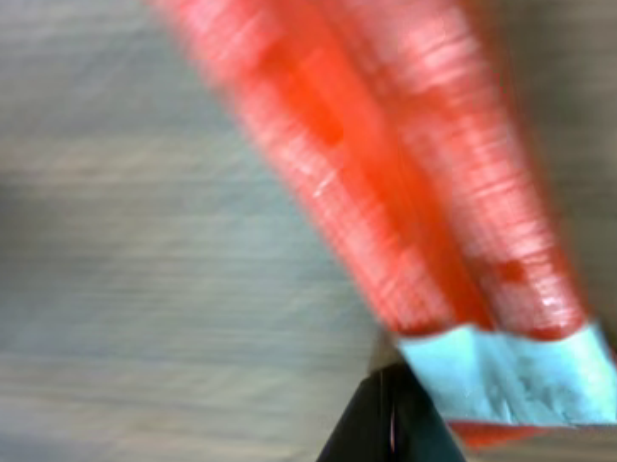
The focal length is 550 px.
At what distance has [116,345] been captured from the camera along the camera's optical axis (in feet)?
0.357

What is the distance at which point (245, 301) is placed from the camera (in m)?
0.092

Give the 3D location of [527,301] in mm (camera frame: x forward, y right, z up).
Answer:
(72, 30, -10)

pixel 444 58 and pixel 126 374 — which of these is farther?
pixel 126 374

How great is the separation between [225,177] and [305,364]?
0.038 metres

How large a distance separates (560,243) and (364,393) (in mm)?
37

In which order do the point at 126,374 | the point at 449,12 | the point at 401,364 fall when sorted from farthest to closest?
1. the point at 126,374
2. the point at 401,364
3. the point at 449,12

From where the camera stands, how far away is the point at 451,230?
0.070m

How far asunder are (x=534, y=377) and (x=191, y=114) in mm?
62

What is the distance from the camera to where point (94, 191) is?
0.086 metres

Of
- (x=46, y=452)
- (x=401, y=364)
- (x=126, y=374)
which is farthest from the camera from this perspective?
(x=46, y=452)

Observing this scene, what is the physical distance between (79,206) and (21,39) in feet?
0.083

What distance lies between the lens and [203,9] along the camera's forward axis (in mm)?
61

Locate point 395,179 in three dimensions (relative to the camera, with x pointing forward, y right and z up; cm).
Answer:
(6.8, 1.1, 0.6)

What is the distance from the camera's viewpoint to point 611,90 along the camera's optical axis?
2.19 inches

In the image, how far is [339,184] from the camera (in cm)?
7.0

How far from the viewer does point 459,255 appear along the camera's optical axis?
7.2 cm

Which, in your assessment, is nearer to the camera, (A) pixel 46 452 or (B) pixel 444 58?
(B) pixel 444 58

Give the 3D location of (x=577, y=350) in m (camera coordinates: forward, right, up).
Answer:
(0.075, 0.038, -0.017)

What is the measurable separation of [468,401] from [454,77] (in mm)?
52

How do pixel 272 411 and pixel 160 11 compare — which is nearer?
pixel 160 11

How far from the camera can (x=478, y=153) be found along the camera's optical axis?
63 mm

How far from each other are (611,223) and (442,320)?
1.04 inches
